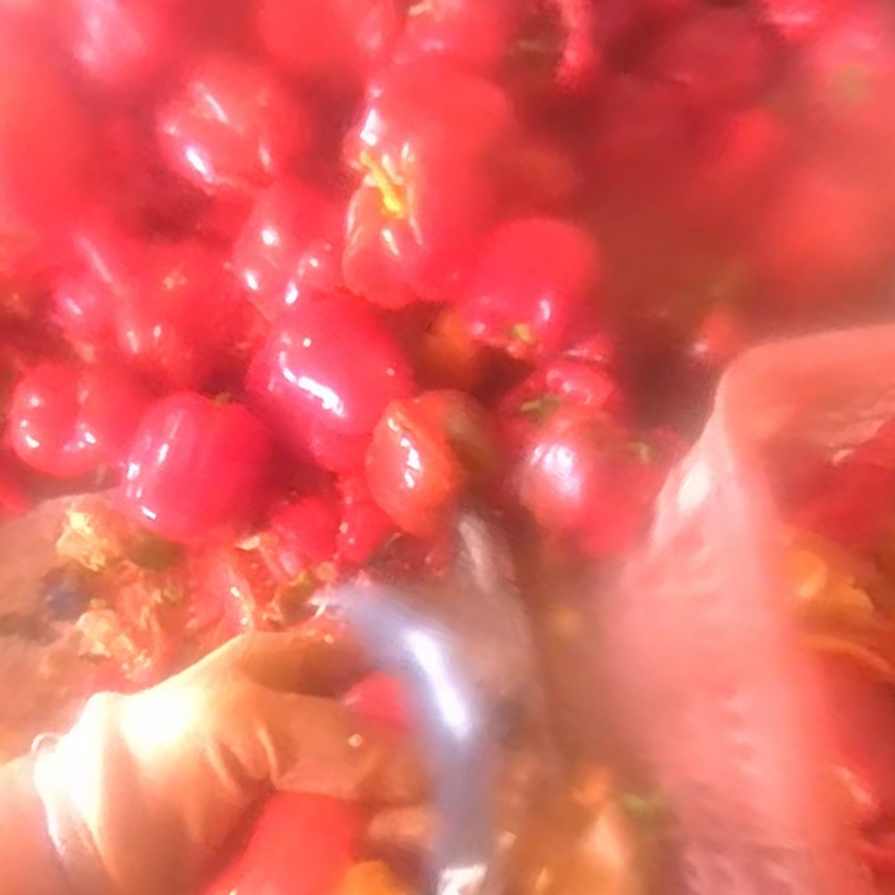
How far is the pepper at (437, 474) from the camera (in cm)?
62.6
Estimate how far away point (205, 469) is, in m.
0.605
